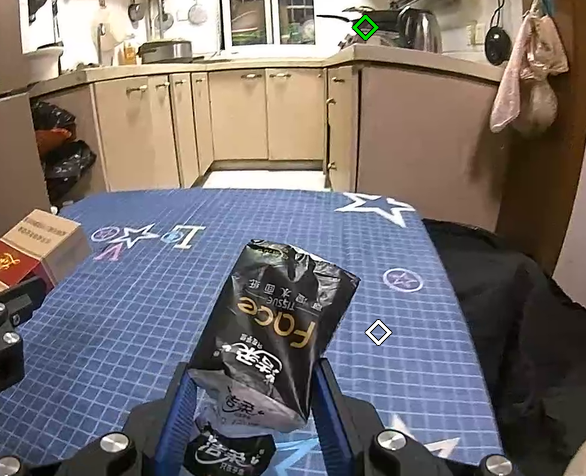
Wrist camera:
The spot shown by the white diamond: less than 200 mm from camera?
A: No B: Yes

A

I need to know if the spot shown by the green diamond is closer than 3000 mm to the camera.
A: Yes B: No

A

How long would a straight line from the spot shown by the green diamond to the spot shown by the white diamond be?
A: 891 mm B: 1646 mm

B

